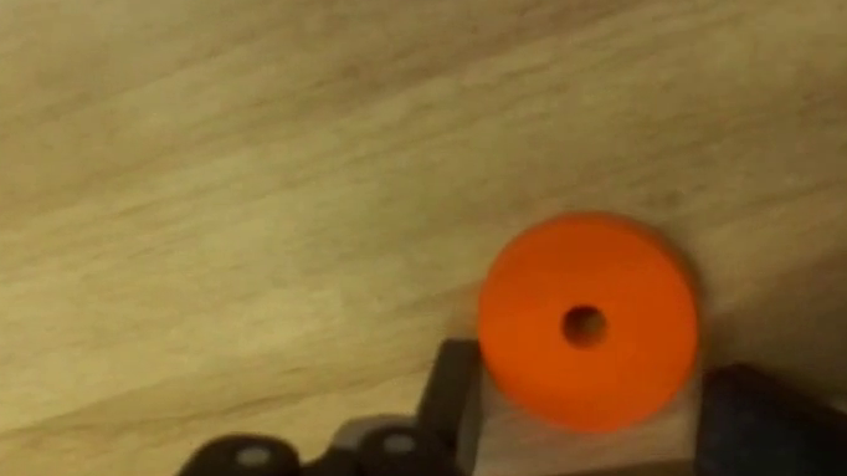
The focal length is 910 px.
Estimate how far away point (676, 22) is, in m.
0.14
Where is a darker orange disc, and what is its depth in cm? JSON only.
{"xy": [586, 298], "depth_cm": 15.0}
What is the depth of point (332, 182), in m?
0.16
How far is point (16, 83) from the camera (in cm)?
17.0
